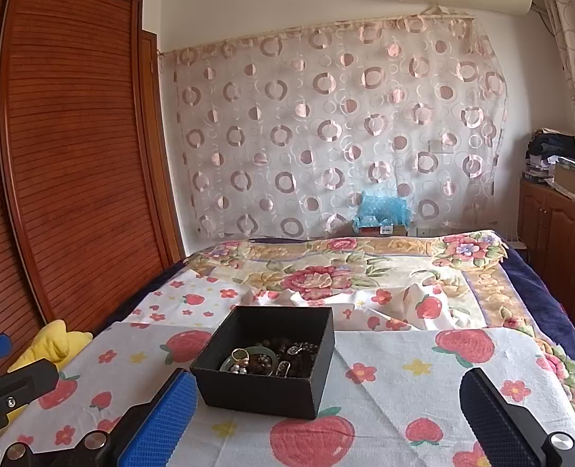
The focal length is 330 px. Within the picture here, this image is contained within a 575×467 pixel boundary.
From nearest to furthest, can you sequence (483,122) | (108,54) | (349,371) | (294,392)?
(294,392)
(349,371)
(108,54)
(483,122)

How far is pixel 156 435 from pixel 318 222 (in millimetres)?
2191

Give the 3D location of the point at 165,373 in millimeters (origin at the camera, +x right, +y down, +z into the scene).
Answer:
(-166, 176, 379)

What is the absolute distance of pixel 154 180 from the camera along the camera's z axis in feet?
4.635

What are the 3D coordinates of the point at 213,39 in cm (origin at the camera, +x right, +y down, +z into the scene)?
(-57.1, -142.6, 203.2)

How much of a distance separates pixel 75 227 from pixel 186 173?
4.777ft

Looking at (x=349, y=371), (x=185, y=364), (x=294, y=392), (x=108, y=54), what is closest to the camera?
(x=294, y=392)

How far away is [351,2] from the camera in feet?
5.780

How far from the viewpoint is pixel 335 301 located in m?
0.974

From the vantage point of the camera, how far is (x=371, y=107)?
1.944 meters

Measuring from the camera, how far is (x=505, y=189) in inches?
72.28

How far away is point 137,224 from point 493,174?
2082 mm

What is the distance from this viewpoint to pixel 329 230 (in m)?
2.243

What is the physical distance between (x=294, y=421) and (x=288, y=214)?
2020mm

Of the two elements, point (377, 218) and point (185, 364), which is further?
point (377, 218)

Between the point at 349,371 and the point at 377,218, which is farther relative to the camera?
the point at 377,218

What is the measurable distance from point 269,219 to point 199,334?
1877 mm

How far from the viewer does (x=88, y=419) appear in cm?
29.9

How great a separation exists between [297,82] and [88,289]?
5.640 ft

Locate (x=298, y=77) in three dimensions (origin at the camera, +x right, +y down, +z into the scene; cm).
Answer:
(4.3, -103.3, 198.3)

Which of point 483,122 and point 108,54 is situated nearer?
point 108,54

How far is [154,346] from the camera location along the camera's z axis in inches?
17.50

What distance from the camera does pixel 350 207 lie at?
7.137 ft
